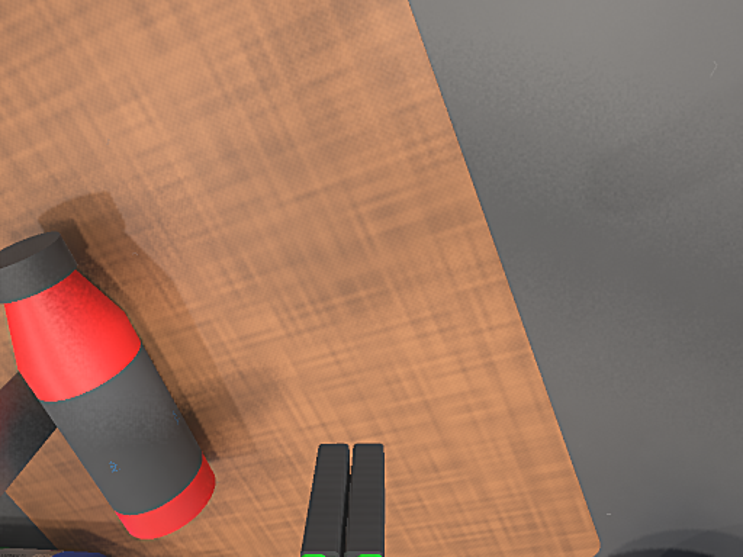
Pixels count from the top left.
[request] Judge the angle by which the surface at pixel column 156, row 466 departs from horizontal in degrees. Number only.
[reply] 49
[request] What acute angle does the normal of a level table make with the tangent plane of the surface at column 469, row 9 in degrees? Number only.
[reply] 90
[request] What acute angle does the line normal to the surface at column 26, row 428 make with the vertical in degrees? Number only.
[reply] 90
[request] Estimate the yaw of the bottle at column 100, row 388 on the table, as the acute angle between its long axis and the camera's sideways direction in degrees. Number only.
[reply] 73
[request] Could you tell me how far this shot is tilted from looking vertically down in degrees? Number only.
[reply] 31
